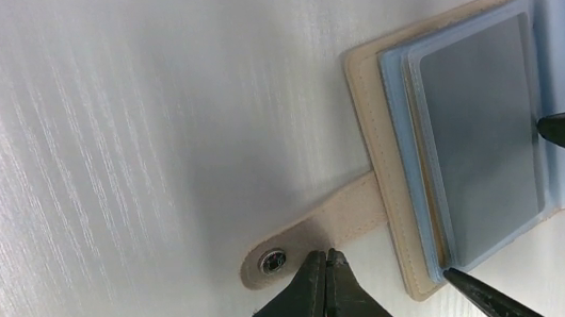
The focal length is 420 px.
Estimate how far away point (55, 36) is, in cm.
10.2
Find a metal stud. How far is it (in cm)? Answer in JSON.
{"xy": [273, 262], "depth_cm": 14.4}
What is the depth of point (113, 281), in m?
0.12
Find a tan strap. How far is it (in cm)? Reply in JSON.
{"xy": [335, 223], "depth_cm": 15.0}
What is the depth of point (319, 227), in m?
0.15
